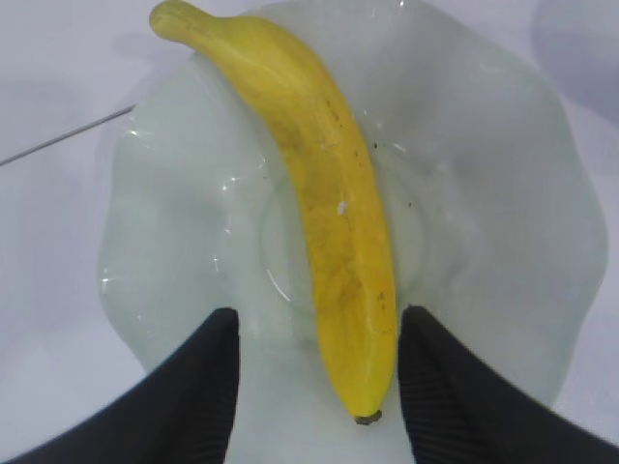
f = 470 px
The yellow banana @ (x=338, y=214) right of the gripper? Yes
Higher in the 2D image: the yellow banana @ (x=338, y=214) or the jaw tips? The yellow banana @ (x=338, y=214)
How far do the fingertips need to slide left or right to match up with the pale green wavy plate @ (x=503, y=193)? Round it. Right 10 centimetres
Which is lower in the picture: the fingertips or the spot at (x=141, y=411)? The spot at (x=141, y=411)
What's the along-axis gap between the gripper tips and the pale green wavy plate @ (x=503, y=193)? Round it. 14 centimetres
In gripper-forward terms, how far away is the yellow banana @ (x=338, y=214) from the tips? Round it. 10 centimetres
